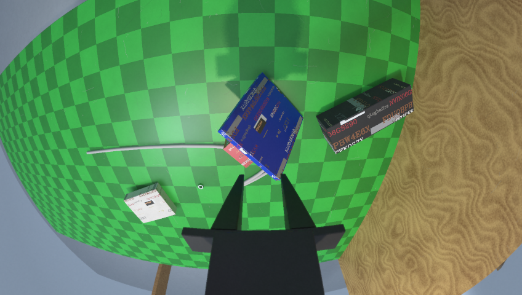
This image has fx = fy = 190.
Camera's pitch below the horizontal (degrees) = 59
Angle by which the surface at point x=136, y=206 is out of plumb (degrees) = 81
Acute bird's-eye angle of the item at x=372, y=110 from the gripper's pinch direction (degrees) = 28
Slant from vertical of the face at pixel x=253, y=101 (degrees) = 36
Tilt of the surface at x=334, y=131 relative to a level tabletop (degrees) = 0
